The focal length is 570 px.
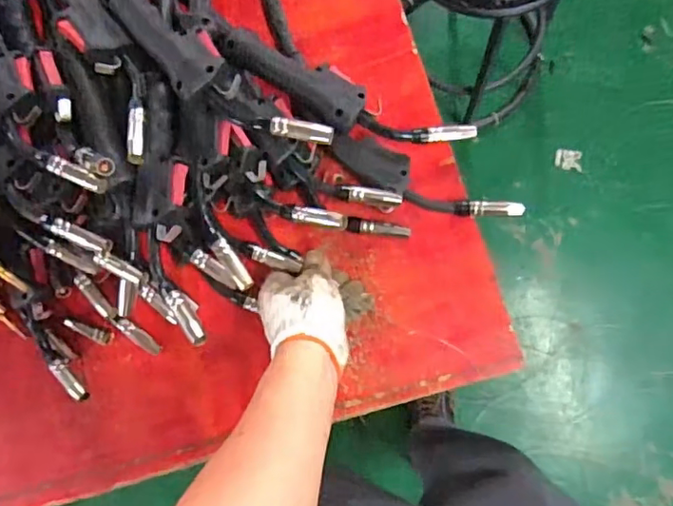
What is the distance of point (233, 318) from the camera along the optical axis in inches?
24.89

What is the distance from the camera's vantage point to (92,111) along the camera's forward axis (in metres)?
0.55

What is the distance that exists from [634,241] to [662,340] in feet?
0.77

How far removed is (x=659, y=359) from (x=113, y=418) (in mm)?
1195

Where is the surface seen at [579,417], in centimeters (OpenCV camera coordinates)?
(55.5, 37.5, 129.8)

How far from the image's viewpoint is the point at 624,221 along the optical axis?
4.309 feet

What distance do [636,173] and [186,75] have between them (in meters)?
1.17

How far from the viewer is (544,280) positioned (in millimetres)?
1321

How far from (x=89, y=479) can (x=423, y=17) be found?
1203 millimetres

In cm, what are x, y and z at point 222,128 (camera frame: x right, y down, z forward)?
(-10.8, -11.8, 54.1)

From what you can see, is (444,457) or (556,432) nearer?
(444,457)

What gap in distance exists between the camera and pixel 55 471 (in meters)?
0.62

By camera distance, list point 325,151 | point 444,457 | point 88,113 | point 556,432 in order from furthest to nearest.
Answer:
point 556,432, point 444,457, point 325,151, point 88,113

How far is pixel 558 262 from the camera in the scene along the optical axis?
1.32 metres

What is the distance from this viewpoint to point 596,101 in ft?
4.38

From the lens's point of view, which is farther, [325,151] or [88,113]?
[325,151]

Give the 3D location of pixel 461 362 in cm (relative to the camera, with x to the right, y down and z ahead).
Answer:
(12.9, 11.3, 58.7)

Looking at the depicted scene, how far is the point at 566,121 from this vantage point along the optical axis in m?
1.34

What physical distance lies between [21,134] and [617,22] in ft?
4.21

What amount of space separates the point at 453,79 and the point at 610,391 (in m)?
0.82

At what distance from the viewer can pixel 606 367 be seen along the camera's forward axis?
4.283 ft

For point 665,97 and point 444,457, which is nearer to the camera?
point 444,457

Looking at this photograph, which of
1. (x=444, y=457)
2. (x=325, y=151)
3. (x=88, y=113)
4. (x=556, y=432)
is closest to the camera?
(x=88, y=113)
